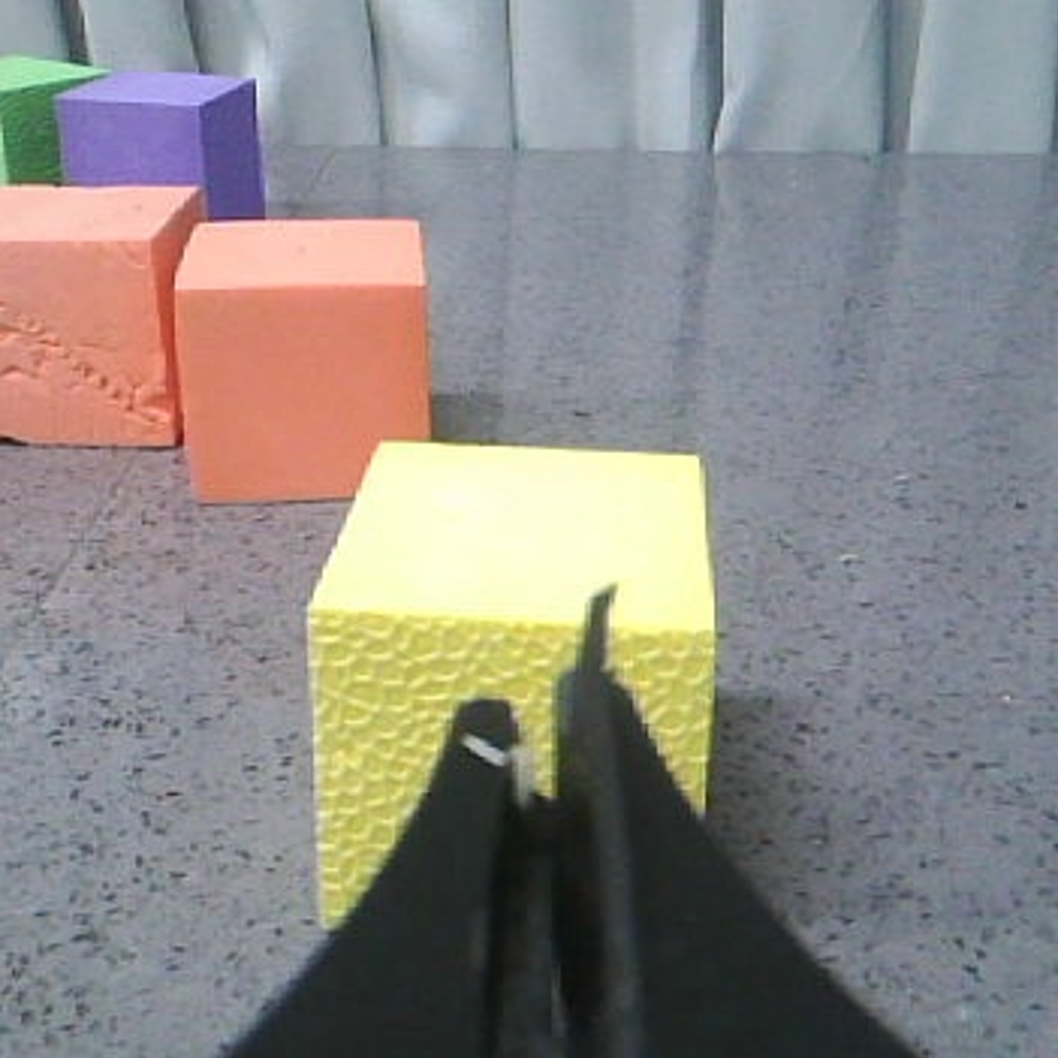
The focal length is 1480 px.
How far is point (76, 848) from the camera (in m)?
0.259
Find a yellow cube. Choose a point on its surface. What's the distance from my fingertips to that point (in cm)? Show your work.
Where the fingertips would meet: at (556, 806), depth ≈ 11.7 cm
Yellow cube: at (471, 556), depth ≈ 23.3 cm
Ahead = object depth - fingertip depth = 23.3 - 11.7 = 11.6 cm
Right of the fingertips ≈ -1.0 cm
Down from the fingertips ≈ -0.7 cm
Straight-line distance = √(ahead² + right² + down²) = √(11.6² + (-1.0)² + (-0.7)²) = 11.7 cm
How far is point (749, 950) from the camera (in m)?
0.078
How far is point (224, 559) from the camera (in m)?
0.356
